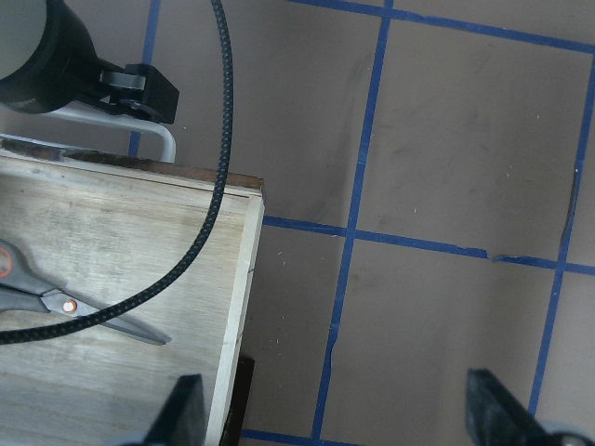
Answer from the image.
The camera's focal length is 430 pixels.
Depth check: is pixel column 417, row 408 in front of pixel column 171, row 196 from the camera's point of view? Answer: Nope
What's the camera's distance to pixel column 328, row 121 in inches? Answer: About 17.9 inches
Identify whichever of pixel column 539, row 106 and pixel column 166, row 428 lies farther from the camera. Answer: Pixel column 539, row 106
I'm wondering how far pixel column 361, row 88 is from pixel column 299, row 363. Measure in inches. Answer: About 11.9 inches
